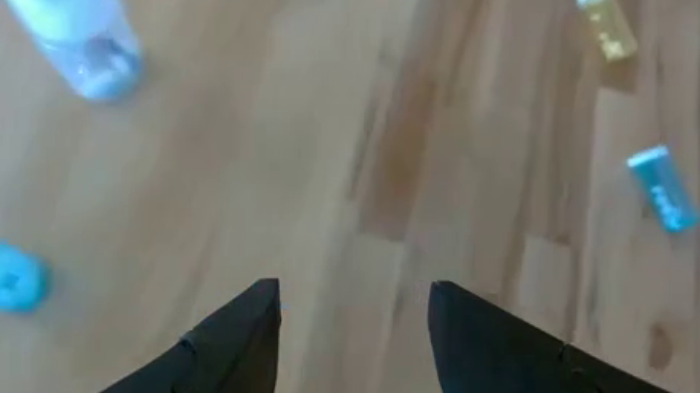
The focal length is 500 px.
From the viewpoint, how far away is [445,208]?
1.237 ft

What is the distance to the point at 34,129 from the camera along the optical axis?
353 mm

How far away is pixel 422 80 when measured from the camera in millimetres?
409

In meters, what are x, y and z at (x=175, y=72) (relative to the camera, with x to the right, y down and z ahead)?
(-0.137, -0.097, 0.383)

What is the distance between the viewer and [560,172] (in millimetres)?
400

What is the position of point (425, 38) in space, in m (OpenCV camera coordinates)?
(0.062, -0.131, 0.422)

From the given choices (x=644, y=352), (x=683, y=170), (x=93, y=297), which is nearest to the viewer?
(x=93, y=297)

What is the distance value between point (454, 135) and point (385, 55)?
0.284ft

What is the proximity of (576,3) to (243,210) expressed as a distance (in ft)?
1.127

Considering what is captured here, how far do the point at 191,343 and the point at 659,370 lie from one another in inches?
15.46

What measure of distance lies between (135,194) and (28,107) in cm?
10.9

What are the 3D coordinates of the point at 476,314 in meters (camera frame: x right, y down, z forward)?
(0.022, 0.021, 0.088)

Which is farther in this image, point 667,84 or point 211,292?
point 667,84

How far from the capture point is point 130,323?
0.320 m

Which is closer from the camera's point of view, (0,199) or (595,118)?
(0,199)

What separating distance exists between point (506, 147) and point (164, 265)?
0.900ft

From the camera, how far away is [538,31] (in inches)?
17.32

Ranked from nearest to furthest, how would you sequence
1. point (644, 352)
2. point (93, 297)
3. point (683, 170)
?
1. point (93, 297)
2. point (644, 352)
3. point (683, 170)

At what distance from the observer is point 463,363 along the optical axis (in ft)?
0.286

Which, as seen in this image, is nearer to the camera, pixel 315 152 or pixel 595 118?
pixel 315 152

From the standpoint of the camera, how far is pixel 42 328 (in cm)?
31.1

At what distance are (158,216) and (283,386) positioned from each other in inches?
5.81

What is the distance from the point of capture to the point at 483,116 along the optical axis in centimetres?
40.6
